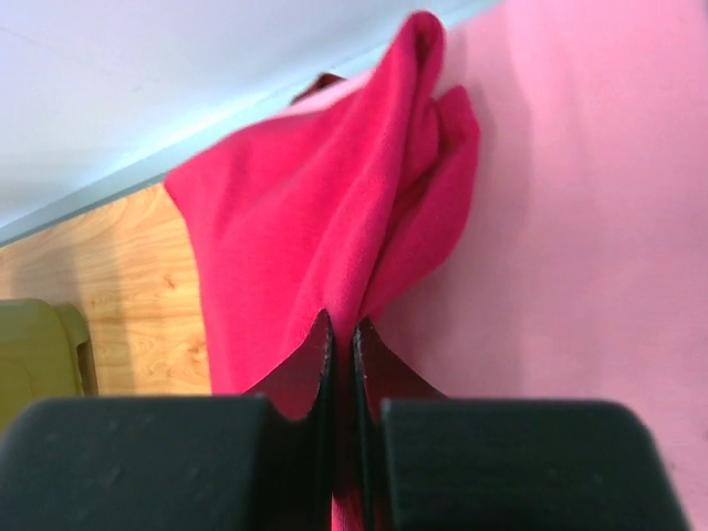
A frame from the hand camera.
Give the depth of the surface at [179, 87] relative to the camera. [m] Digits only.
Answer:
0.274
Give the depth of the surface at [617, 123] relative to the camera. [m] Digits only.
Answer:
0.136
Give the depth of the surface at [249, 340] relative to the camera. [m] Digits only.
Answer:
0.204
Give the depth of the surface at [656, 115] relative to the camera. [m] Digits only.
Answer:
0.130
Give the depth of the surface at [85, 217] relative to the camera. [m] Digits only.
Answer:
0.462
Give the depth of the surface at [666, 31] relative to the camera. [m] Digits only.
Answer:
0.130
